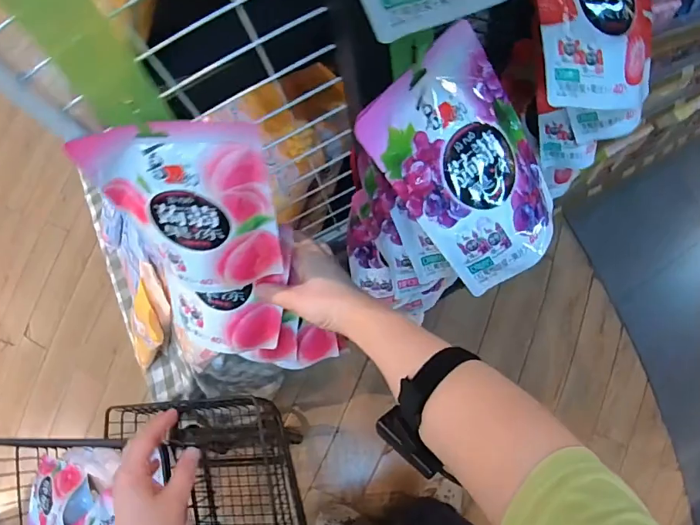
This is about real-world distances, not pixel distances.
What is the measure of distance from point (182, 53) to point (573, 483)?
0.356 metres

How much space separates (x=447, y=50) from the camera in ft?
1.041

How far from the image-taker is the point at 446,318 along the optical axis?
1435 millimetres

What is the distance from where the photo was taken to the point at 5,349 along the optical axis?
1569mm

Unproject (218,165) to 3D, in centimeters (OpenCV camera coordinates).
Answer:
(-8.4, -6.4, 29.8)

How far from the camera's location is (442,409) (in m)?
0.335

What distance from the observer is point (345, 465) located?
135.0cm

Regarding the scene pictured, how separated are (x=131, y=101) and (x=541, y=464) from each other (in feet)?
1.101

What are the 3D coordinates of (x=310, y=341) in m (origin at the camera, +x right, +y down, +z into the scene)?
(-0.050, 0.102, 0.605)

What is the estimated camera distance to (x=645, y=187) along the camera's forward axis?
58.21 inches

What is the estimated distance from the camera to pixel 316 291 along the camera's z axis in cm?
42.1

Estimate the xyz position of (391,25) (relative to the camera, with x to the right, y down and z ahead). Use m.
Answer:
(0.027, -0.126, 0.233)

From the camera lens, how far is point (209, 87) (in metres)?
0.317

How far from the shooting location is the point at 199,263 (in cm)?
38.4
